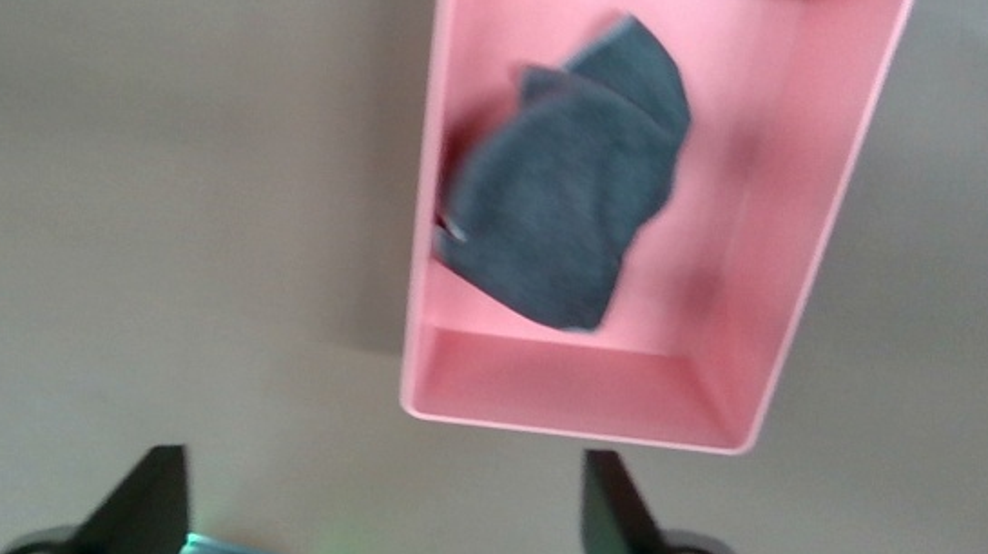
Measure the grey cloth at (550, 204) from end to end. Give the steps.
Physical size: about 22.5 cm
Opposite edges: (499, 300), (645, 27)
Size in pixels = sqrt((645 - 499)^2 + (300 - 27)^2) = 310 px
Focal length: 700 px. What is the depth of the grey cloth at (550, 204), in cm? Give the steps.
Depth = focal length * physical size / size in pixels = 700 * 22.5 / 310 = 50.8 cm
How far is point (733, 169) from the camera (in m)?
0.505
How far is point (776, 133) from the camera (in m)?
0.480
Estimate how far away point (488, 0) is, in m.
0.469
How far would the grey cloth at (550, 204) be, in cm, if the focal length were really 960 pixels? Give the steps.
Depth = focal length * physical size / size in pixels = 960 * 22.5 / 310 = 69.7 cm
